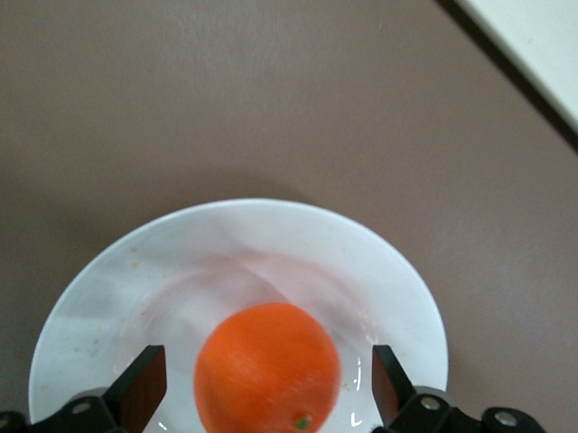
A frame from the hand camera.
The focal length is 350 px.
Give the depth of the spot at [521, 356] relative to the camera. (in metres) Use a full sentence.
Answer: The camera sees the spot at [521, 356] at a depth of 0.248 metres.
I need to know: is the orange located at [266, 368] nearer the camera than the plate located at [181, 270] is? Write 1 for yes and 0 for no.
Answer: 1
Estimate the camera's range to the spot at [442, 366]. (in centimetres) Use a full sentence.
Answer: The distance from the camera to the spot at [442, 366] is 20.1 centimetres.
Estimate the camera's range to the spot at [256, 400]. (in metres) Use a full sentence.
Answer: Relative to the camera, the spot at [256, 400] sits at a depth of 0.148 metres.
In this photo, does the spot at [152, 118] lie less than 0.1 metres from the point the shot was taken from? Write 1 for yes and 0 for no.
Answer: 0
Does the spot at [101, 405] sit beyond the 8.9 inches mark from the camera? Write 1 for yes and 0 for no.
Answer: 0
